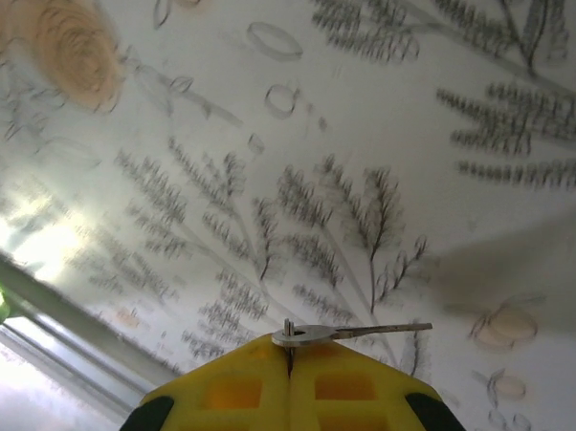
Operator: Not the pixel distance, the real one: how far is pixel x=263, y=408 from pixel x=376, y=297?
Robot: 1.6 inches.
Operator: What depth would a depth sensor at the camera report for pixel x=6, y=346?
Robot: 9.0 inches.
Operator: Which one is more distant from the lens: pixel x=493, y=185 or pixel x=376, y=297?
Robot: Pixel x=376, y=297.
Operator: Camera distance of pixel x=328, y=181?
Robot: 3.2 inches.
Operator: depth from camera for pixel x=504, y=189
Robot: 2.7 inches.
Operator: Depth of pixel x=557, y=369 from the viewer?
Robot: 3.2 inches.
